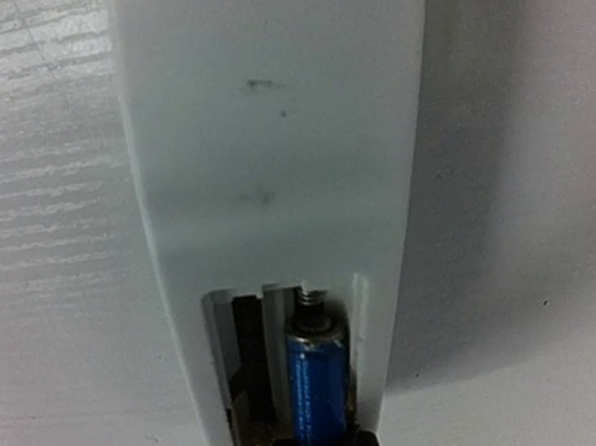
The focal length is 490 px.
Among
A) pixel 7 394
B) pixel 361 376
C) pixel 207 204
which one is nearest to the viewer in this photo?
pixel 207 204

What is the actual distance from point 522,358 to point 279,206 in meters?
0.10

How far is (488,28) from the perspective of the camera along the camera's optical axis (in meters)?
0.07

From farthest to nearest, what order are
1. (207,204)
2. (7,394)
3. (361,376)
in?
(7,394) → (361,376) → (207,204)

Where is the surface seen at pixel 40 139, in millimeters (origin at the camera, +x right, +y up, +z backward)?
(-42, 13, -71)

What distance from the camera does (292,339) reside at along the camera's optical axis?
0.08m

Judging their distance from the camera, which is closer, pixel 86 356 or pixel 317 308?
pixel 317 308

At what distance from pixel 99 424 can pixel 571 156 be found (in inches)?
5.10

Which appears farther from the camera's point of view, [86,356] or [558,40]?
[86,356]

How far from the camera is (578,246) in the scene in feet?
0.34

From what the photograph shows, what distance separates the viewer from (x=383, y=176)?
0.06 metres

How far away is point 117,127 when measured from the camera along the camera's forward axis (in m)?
0.07

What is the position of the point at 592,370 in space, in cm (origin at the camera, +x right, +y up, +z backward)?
(10.0, -5.2, -14.0)

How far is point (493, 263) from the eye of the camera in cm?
10.1

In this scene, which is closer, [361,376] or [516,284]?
[361,376]

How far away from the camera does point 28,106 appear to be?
0.07m

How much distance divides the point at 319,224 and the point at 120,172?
1.41 inches

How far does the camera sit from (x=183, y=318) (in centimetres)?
6.6

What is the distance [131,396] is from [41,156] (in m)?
0.06

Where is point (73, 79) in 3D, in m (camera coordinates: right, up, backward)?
(-0.034, 0.022, -0.067)

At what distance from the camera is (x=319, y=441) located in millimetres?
83

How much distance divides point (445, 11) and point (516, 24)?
0.01 metres

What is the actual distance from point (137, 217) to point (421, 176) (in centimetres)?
5.1
